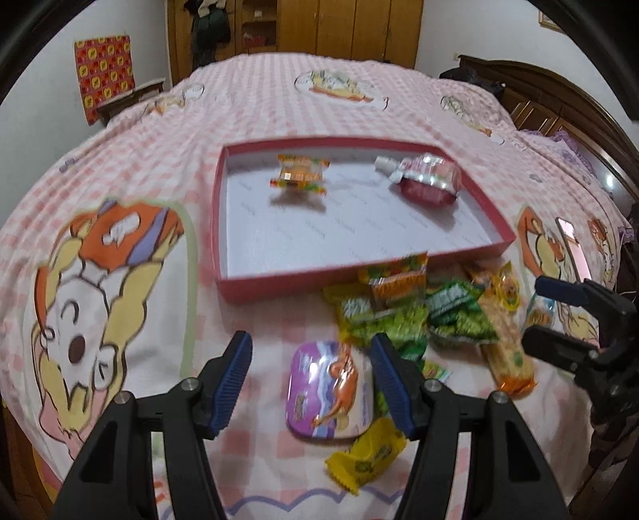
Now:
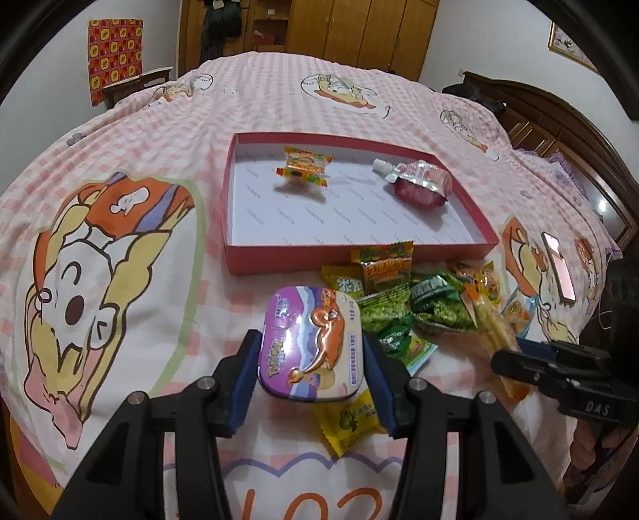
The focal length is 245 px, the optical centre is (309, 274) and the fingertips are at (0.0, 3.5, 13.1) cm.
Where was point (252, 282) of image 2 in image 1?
[251, 311]
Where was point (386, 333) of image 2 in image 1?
[400, 353]
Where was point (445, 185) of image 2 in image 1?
[454, 180]
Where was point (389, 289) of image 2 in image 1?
[405, 307]
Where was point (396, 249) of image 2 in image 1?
[408, 262]
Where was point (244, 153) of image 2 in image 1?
[236, 164]
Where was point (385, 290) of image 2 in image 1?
[400, 307]
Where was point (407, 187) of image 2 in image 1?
[413, 186]
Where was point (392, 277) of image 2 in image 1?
[405, 294]
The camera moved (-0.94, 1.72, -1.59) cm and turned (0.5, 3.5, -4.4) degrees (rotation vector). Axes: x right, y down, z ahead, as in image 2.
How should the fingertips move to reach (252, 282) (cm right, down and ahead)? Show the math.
Same point in image 1: (251, 311)
Lens distortion: small
Corrected for the turn = (251, 311) rotated by (-0.5, -3.5, 4.4) degrees = (232, 309)
Parallax in y = 309 - 282 = 27 px
Pixels from centre = 309 - 274 = 35 px
Depth = (focal length * move down - pixels from centre * move ahead) / parallax = (245 * 1.72 - 35 * (-1.59)) / 27 = (421.4 - (-55.65)) / 27 = 477.05 / 27 = 17.7 cm
Right of the camera = (x - centre x) * depth / focal length = (252 - 309) * 17.7 / 245 = -4.1 cm
Down from the camera = (y - centre y) * depth / focal length = (282 - 274) * 17.7 / 245 = 0.6 cm
Offset = (right, down, depth) - fingertips = (-4.1, 0.6, 17.7) - (0.0, 3.5, 13.1) = (-4.1, -2.9, 4.6) cm
Between the fingers? no
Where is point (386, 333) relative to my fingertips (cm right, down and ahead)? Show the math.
Same point in image 1: (400, 353)
Lens distortion: too large to triangulate
Depth by eye ~ 14.6 cm
Right of the camera ~ 4.8 cm
Down from the camera ~ 3.7 cm
Offset = (right, down, depth) - fingertips = (4.8, 3.7, 14.6) - (0.0, 3.5, 13.1) = (4.8, 0.2, 1.5) cm
Between the fingers? maybe
